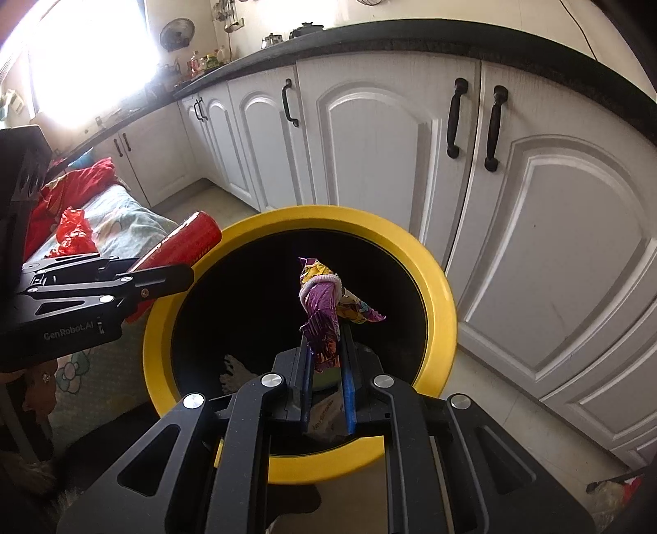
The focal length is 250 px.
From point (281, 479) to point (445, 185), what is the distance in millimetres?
423

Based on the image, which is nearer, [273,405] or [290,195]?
[273,405]

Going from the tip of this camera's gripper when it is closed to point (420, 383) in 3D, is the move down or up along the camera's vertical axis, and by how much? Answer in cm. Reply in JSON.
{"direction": "down", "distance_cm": 3.5}

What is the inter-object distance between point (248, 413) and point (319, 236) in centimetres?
24.0

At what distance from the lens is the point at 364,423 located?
0.064 m

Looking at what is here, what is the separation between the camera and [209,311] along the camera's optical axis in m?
0.262

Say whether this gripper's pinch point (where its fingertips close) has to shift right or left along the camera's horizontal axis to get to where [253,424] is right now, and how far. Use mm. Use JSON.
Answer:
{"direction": "left", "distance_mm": 21}

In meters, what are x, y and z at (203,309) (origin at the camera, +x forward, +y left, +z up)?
(0.252, 0.135, -0.044)

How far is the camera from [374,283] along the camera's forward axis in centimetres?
28.1

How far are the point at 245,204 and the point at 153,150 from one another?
0.746m

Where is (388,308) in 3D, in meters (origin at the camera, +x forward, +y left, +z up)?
(0.274, -0.070, -0.043)

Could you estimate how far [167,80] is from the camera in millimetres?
1188

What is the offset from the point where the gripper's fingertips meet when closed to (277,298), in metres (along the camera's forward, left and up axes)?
(0.209, 0.067, -0.002)

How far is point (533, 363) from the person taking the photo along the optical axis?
373 millimetres

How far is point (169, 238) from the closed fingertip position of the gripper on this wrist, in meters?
0.124

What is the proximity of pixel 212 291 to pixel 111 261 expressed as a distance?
5.57 inches

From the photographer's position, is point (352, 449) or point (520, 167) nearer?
point (352, 449)

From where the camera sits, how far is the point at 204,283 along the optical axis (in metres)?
0.254

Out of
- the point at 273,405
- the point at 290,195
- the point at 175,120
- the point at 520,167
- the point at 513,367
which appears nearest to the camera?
the point at 273,405

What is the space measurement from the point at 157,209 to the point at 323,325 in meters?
1.746

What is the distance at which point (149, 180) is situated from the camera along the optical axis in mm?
1237

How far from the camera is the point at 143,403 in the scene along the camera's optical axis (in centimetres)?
18.6

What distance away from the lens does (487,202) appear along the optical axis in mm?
315

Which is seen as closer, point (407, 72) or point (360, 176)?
point (407, 72)

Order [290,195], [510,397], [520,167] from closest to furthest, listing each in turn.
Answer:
1. [520,167]
2. [510,397]
3. [290,195]

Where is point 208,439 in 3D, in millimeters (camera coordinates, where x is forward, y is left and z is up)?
(57, 35, -51)

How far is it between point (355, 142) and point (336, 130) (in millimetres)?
54
